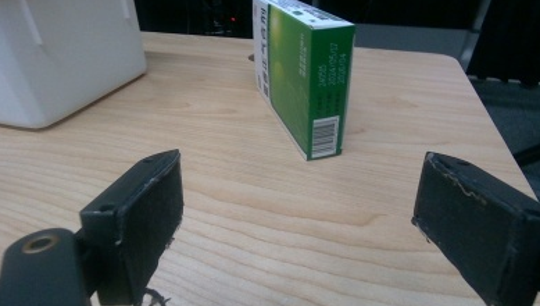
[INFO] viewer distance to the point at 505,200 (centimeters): 6.6
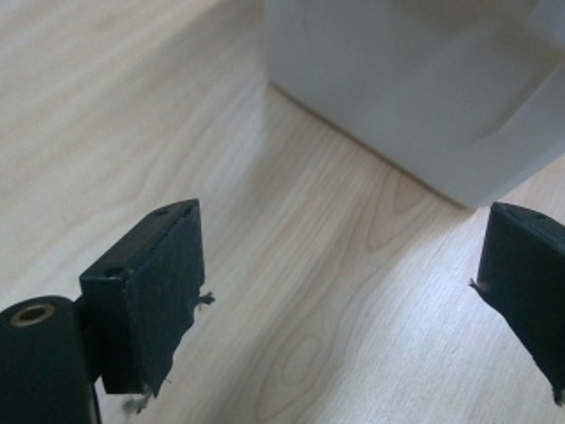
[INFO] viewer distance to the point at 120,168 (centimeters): 21.7
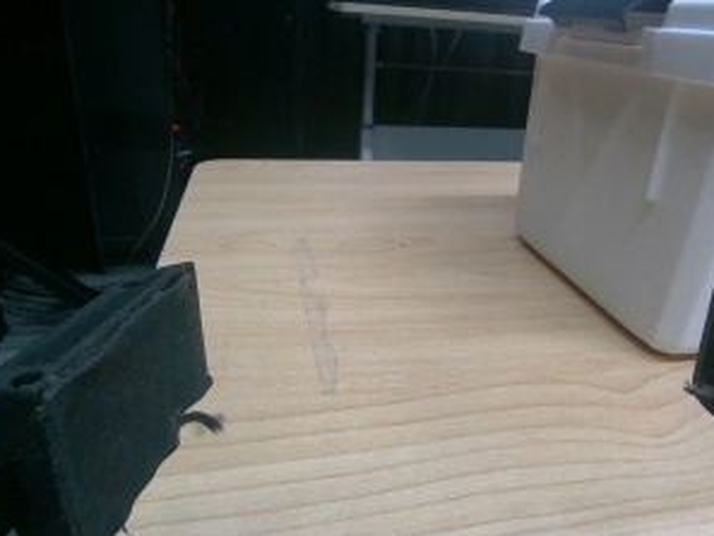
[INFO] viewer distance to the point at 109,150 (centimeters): 133.7
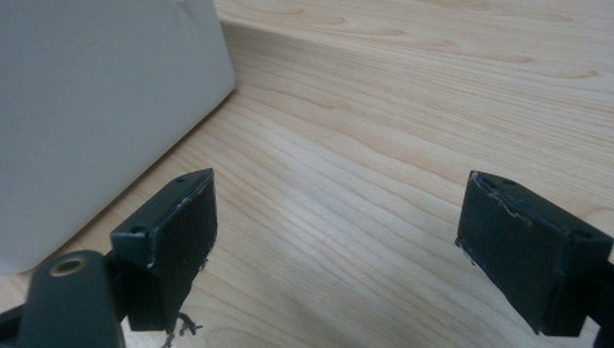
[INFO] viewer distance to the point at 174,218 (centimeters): 7.1
